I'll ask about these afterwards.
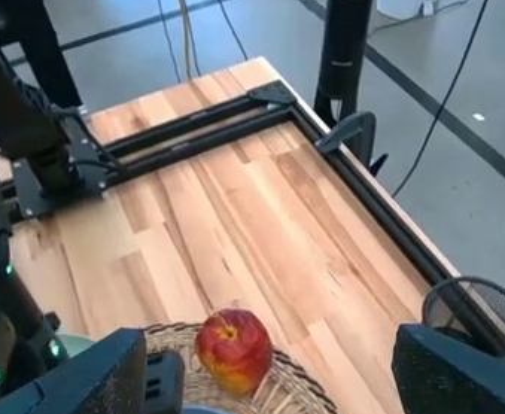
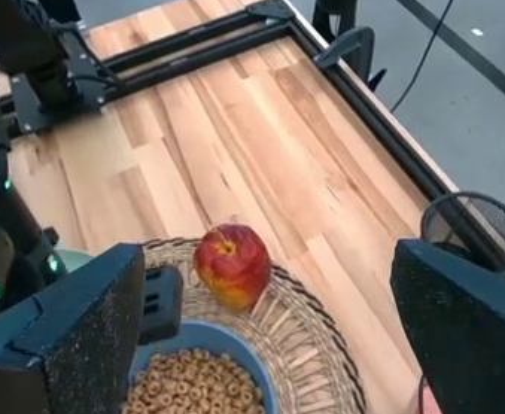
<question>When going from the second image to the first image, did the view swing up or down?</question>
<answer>Up.</answer>
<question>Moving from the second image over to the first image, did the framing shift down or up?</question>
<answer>Up.</answer>
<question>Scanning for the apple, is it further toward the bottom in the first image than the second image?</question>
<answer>Yes.</answer>
